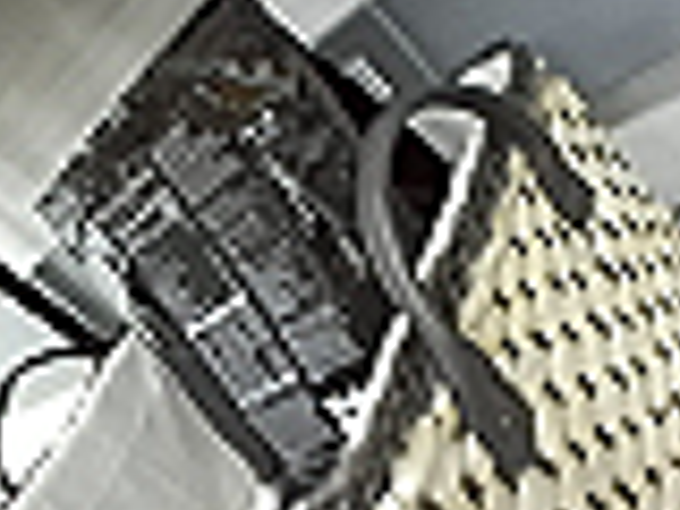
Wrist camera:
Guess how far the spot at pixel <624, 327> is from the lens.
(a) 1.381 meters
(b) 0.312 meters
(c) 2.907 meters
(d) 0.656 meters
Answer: (b) 0.312 meters
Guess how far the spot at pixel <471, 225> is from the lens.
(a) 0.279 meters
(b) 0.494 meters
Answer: (a) 0.279 meters
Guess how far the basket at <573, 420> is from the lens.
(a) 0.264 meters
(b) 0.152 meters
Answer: (a) 0.264 meters
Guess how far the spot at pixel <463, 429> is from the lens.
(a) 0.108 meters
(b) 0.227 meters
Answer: (b) 0.227 meters
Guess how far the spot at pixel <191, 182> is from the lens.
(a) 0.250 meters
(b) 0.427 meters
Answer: (b) 0.427 meters
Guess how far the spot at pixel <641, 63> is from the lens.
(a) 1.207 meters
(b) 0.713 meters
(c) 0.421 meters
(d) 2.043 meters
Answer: (c) 0.421 meters
